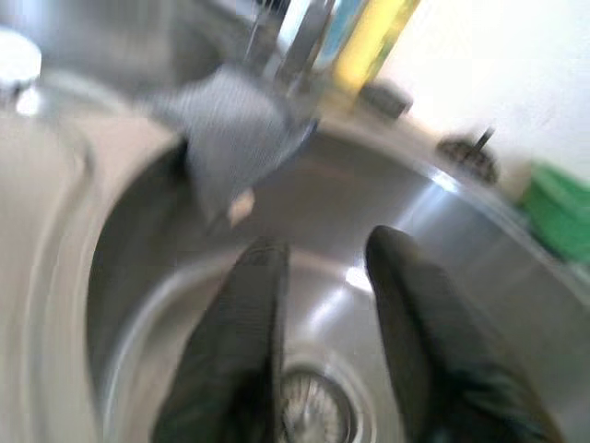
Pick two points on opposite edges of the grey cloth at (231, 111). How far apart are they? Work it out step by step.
True span: about 9.8 cm
Edge pixels: (212, 74), (264, 176)
Span in pixels = sqrt((264 - 212)^2 + (176 - 74)^2) = 114 px
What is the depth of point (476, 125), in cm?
40.7
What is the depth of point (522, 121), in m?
0.39
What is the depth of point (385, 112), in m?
0.41
